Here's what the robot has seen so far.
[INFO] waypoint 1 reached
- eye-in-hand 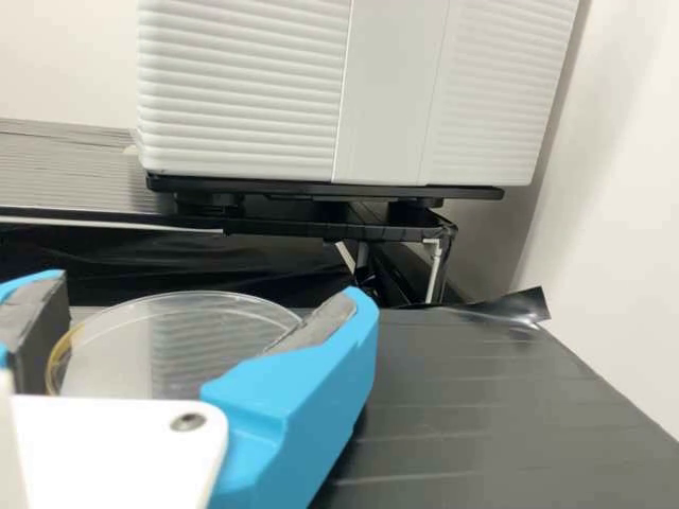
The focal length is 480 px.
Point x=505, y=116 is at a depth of 38.2 cm.
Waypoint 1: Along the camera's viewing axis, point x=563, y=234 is 41.8 cm out.
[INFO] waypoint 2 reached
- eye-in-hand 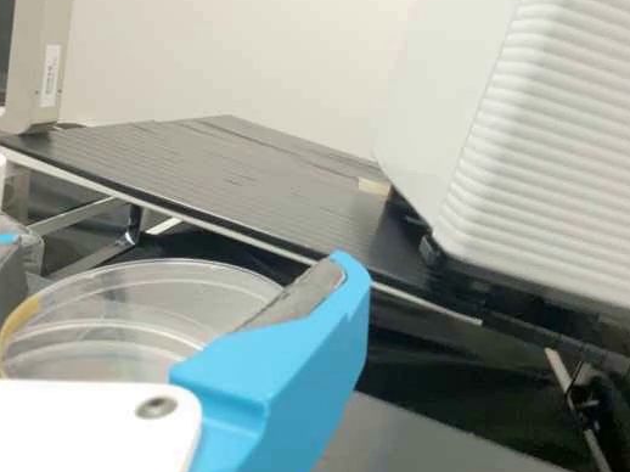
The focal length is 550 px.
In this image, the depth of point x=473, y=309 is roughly 39.2 cm.
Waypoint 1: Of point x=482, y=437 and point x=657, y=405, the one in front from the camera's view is point x=482, y=437.
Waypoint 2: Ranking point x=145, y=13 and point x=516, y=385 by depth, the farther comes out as point x=145, y=13.
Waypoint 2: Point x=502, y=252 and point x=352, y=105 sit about 70.4 cm from each other.
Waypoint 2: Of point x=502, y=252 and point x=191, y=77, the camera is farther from point x=191, y=77.
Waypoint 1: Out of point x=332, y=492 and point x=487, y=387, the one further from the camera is point x=487, y=387.
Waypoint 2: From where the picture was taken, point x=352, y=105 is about 98.3 cm away.
